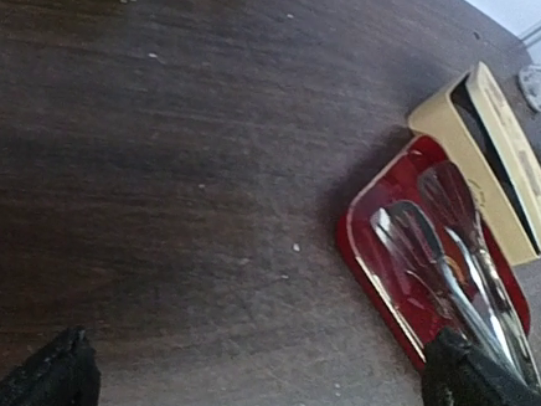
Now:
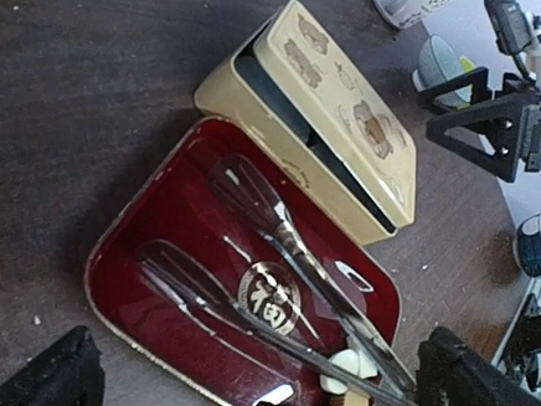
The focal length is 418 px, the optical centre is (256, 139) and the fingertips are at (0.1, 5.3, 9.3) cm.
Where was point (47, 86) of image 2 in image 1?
[315, 79]
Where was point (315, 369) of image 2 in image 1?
[476, 342]
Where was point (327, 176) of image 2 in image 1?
[500, 197]
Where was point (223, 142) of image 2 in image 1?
[432, 154]
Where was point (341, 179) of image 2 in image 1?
[510, 200]
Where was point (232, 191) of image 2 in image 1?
[435, 193]
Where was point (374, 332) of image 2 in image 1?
[521, 331]
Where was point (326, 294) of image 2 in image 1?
[489, 293]
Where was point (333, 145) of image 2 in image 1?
[510, 171]
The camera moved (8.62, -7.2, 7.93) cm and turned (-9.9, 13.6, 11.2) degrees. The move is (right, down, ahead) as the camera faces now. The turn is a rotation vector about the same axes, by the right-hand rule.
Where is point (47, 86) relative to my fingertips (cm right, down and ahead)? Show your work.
Match in image 1: (315, 79)
Lens distortion: too large to triangulate
Depth by eye ≈ 24.1 cm
Right of the camera ≈ -13.2 cm
Down from the camera ≈ -3.3 cm
Offset = (right, down, depth) - fingertips = (-13.2, -3.3, 24.1) - (0.1, 5.3, 9.3) = (-13.3, -8.6, 14.8) cm
Would closing now pinch that exact spot? no
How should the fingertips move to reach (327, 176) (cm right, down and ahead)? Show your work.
Match in image 1: (500, 197)
Lens distortion: large, but it mostly cancels out here
Without the rotation = (500, 197) rotated by (9.9, -13.6, -11.2) degrees = (381, 88)
Shift in y = 88 - 176 = -88 px
Pixels from centre = 88 - 139 = -51 px
Depth = (focal length · move down - pixels from centre · move ahead) / shift = (418 · (-7.2) - (-51) · 7.93) / (-88) = (-3009.6 - (-404.43)) / (-88) = -2605.17 / (-88) = 29.6 cm
Right of the camera = (x - centre x) · depth / focal length = (327 - 256) · 29.6 / 418 = 5.0 cm
Down from the camera = (y - centre y) · depth / focal length = (176 - 139) · 29.6 / 418 = 2.6 cm
Offset = (right, down, depth) - fingertips = (5.0, 2.6, 29.6) - (0.1, 5.3, 9.3) = (4.9, -2.7, 20.3) cm
Would closing now pinch that exact spot? no
